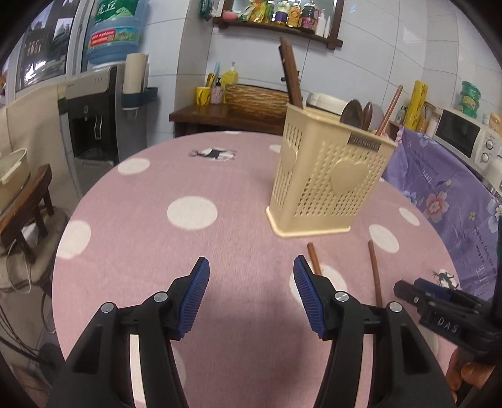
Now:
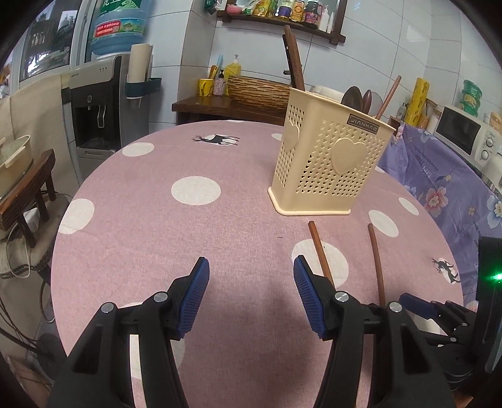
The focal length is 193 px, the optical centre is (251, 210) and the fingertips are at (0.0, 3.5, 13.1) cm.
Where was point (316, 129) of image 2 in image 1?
[314, 151]
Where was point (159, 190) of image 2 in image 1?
[155, 212]
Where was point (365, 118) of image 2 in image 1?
[366, 137]
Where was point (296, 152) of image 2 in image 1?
[294, 174]
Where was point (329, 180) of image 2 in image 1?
[329, 201]
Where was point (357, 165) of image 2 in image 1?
[357, 185]
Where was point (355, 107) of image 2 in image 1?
[356, 123]
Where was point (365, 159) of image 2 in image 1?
[366, 178]
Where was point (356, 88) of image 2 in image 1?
[356, 101]
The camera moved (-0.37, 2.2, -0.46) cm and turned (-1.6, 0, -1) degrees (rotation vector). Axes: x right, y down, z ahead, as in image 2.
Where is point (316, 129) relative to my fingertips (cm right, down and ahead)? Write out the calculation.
Match in image 1: (314, 151)
Lens distortion: too large to triangulate
Depth by eye ~ 17.4 cm
Right of the camera ~ 6.5 cm
Down from the camera ~ -8.2 cm
Offset = (right, down, depth) - fingertips = (6.5, -8.2, 17.4) - (0.0, 3.5, 13.1) = (6.5, -11.7, 4.3) cm
Between the fingers? no
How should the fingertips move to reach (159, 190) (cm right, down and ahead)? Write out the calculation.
Match in image 1: (155, 212)
Lens distortion: too large to triangulate
Depth by eye ~ 24.5 cm
Right of the camera ~ -12.8 cm
Down from the camera ~ -2.8 cm
Offset = (right, down, depth) - fingertips = (-12.8, -2.8, 24.5) - (0.0, 3.5, 13.1) = (-12.8, -6.3, 11.4) cm
Between the fingers? no
